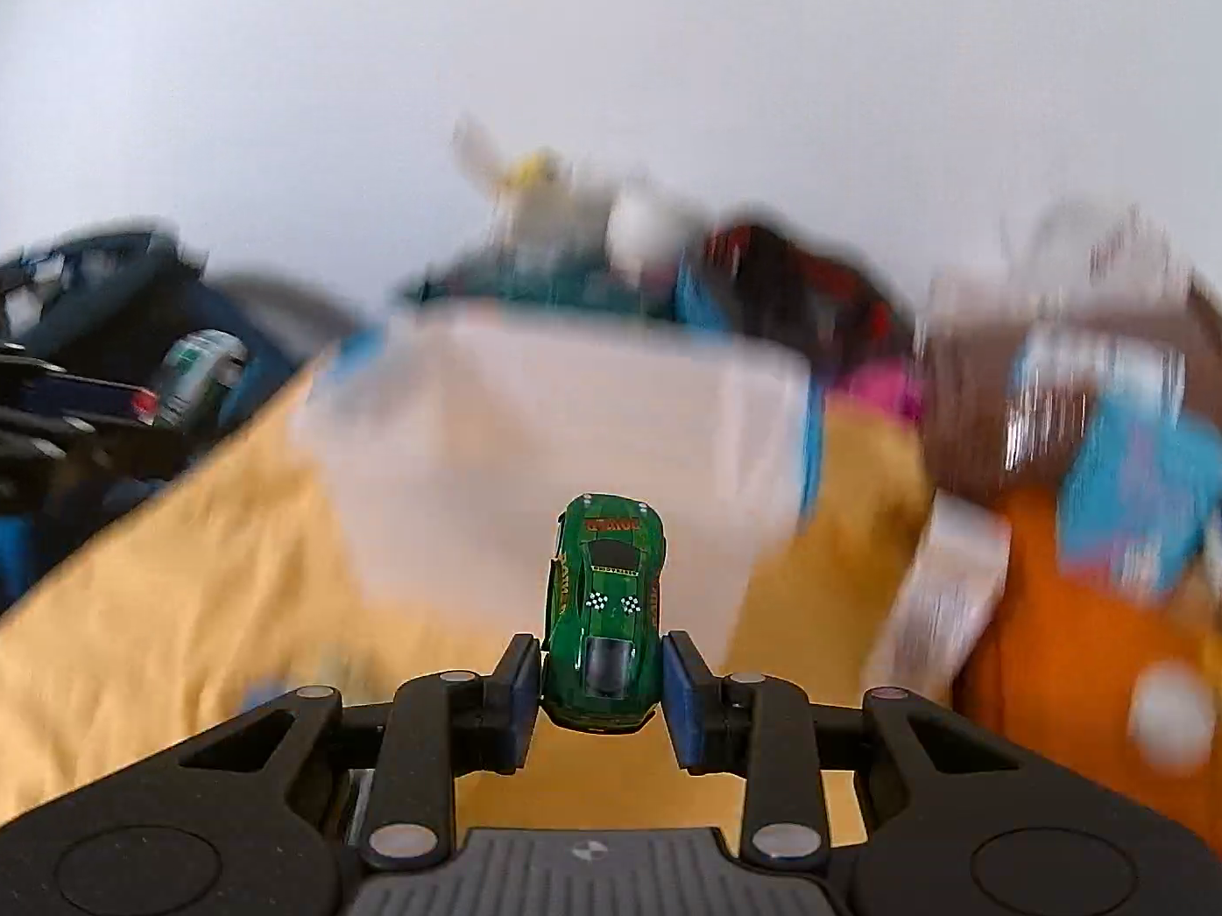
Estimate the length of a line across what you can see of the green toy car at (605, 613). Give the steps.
Real size: about 2.3 cm
Opposite edges: (545, 612), (659, 615)
Size in pixels = sqrt((659 - 545)^2 + (615 - 612)^2) = 114 px
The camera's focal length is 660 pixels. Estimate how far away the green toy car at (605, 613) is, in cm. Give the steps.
Distance = focal length * real size / size in pixels = 660 * 2.3 / 114 = 13.3 cm
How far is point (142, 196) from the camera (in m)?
0.82
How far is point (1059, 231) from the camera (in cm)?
47.3
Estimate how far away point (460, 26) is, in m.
0.57
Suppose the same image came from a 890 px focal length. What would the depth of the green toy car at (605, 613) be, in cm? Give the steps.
Distance = focal length * real size / size in pixels = 890 * 2.3 / 114 = 18.0 cm
